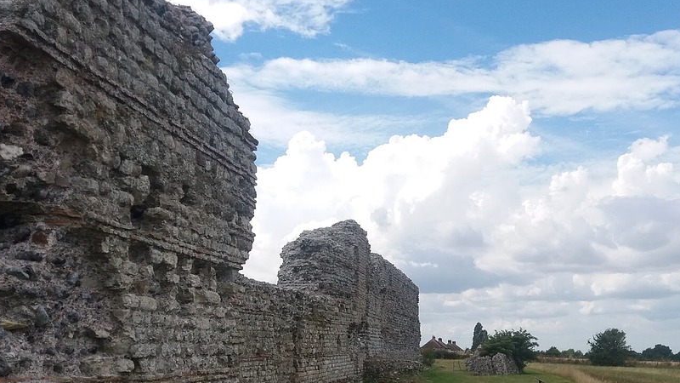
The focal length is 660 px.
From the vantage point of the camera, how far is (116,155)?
613 cm

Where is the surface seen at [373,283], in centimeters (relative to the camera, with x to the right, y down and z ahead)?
(127, 346, 2458)

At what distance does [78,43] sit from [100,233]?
157cm

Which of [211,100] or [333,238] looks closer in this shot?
[211,100]

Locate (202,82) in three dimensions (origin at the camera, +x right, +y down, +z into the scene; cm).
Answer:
(-153, -121, 779)

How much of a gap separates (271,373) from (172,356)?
309 inches

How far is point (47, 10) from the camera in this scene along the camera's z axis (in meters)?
5.48

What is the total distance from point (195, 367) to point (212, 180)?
209 cm

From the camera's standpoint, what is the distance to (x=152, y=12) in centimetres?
703

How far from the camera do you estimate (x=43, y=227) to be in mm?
5367

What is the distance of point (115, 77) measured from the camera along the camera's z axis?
20.4ft

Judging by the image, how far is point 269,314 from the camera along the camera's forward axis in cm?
1418

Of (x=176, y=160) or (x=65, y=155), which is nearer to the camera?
(x=65, y=155)

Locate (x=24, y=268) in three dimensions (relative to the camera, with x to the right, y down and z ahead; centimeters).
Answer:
(-229, 57, 509)

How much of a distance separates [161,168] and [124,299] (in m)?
1.43

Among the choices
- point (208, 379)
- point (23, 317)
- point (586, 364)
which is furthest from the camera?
point (586, 364)

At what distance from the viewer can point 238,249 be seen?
8332 mm

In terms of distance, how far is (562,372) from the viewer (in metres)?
36.7

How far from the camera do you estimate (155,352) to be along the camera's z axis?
6330 millimetres

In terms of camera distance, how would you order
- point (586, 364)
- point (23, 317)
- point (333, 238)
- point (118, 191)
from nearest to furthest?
1. point (23, 317)
2. point (118, 191)
3. point (333, 238)
4. point (586, 364)

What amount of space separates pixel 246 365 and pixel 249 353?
0.88 feet

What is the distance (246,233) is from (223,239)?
633mm

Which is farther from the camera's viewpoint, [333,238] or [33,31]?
[333,238]
